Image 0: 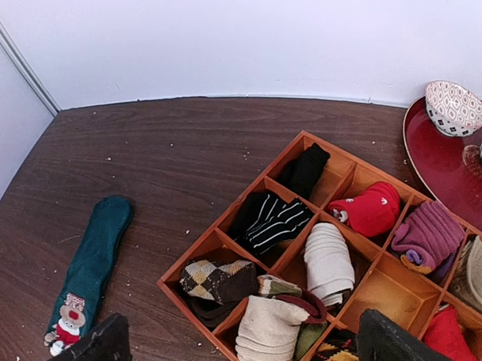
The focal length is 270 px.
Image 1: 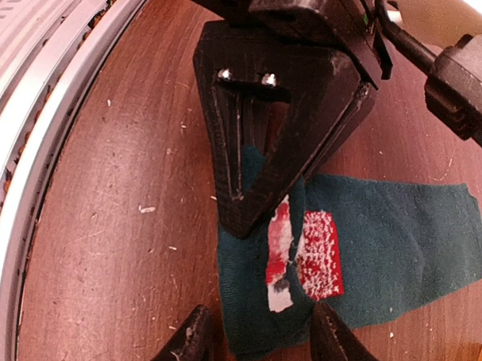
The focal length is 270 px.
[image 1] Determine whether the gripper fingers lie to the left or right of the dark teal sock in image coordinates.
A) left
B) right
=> A)
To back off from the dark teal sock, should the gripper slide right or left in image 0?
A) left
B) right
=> B)
